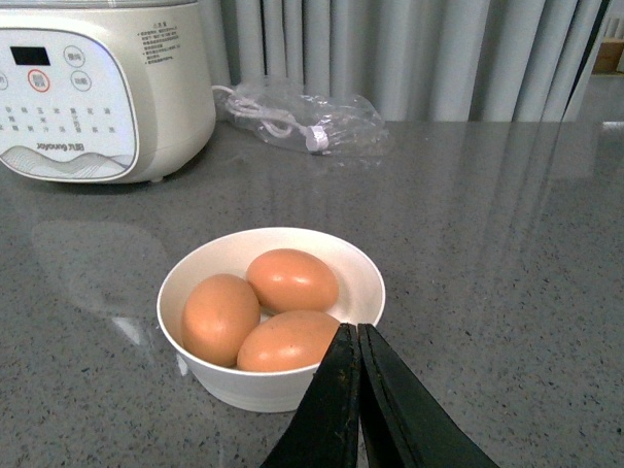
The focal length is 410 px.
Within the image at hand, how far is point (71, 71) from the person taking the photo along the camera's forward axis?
33.9 centimetres

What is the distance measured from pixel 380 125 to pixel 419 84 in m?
0.183

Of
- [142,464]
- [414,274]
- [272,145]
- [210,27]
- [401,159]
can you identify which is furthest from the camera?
[210,27]

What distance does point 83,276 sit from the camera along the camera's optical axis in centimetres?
29.8

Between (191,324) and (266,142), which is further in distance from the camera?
(266,142)

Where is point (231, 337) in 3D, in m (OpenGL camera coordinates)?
(-0.040, -0.051, -0.201)

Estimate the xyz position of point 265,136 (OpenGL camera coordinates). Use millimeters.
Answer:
(-61, 127, -541)

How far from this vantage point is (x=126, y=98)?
35.0 cm

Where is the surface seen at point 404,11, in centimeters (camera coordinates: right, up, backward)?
(12.7, 30.7, -56.9)

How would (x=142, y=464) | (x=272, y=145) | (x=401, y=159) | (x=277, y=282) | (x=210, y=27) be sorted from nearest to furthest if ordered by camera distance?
1. (x=142, y=464)
2. (x=277, y=282)
3. (x=401, y=159)
4. (x=272, y=145)
5. (x=210, y=27)

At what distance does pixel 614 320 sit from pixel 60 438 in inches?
12.78

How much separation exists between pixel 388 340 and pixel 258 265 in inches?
3.54

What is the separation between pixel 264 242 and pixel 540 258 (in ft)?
0.718

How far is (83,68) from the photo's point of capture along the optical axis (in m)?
0.337

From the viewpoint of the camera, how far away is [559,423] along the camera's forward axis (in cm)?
19.8

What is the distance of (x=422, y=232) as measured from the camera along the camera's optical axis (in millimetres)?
353

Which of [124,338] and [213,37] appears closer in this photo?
[124,338]

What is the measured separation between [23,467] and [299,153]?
0.412 m

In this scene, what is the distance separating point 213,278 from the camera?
0.225m

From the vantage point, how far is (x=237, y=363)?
195 millimetres

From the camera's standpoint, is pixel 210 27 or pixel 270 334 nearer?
pixel 270 334

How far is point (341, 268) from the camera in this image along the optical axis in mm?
250

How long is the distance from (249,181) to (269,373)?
0.304 metres
